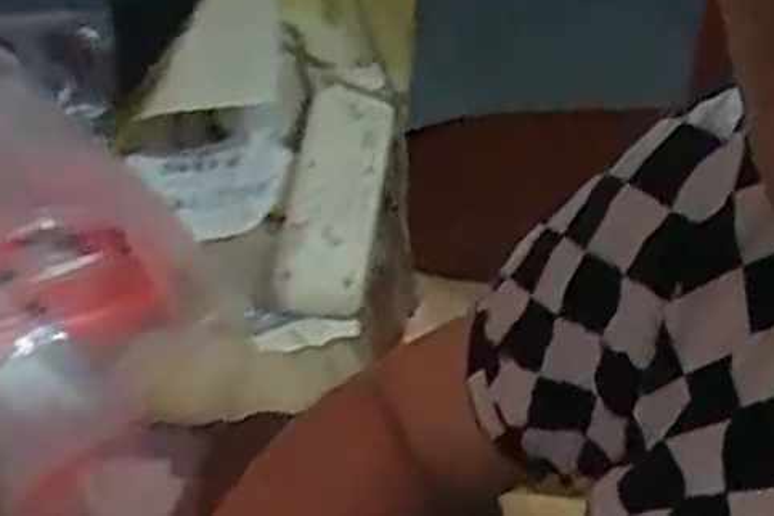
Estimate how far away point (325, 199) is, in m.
0.66
